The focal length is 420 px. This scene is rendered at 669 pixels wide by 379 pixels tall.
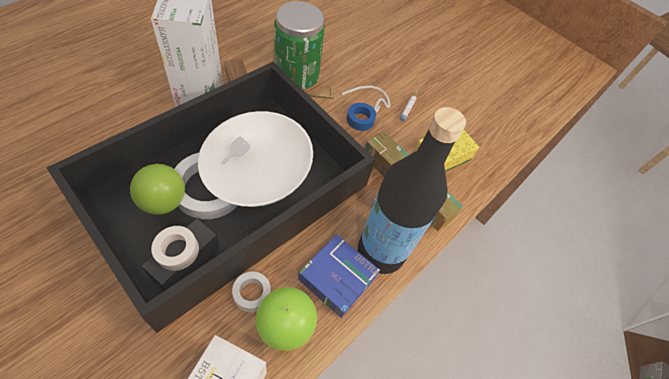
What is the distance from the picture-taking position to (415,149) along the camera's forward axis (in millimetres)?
746

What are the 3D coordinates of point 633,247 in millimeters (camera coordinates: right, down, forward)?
(1144, 221, 1612)

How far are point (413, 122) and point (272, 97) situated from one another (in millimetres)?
269

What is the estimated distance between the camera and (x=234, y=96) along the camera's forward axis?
2.340 ft

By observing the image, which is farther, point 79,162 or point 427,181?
point 79,162

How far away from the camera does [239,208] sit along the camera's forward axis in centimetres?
65.4

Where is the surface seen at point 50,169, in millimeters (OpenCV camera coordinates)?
(-384, -27, 571)

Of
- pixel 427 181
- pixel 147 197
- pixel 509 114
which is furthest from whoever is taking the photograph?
pixel 509 114

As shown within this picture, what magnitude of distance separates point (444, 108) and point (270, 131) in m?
0.35

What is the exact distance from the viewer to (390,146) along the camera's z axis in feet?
2.31

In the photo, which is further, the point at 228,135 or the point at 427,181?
the point at 228,135

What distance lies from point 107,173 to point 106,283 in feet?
0.56

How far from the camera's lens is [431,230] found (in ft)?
2.23

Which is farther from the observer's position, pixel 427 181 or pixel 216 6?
pixel 216 6

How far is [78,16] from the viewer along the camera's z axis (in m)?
0.84

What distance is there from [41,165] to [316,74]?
479 mm

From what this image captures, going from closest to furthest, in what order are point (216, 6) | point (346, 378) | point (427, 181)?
point (427, 181) < point (216, 6) < point (346, 378)

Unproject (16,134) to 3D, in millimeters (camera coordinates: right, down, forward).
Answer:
(-513, -88, 681)

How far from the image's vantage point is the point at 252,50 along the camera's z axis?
0.85 metres

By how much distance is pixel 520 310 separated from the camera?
142.1cm

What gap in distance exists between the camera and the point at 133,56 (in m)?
0.80

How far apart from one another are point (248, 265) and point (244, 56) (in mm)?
447

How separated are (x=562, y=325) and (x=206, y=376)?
52.51 inches
